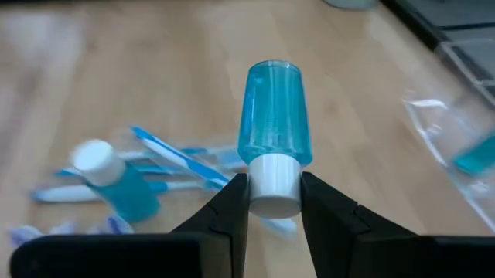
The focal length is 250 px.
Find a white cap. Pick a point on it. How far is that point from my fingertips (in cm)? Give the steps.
Where the fingertips would meet: at (272, 182), depth ≈ 10.9 cm
White cap: at (97, 161), depth ≈ 14.8 cm
Ahead = object depth − fingertip depth = 14.8 − 10.9 = 3.9 cm
Right of the fingertips ≈ -10.0 cm
Down from the fingertips ≈ -0.6 cm
Total distance = √(ahead² + right² + down²) = √(3.9² + (-10.0)² + (-0.6)²) = 10.8 cm
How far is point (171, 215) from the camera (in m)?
0.220
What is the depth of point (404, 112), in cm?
29.7
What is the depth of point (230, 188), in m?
0.087
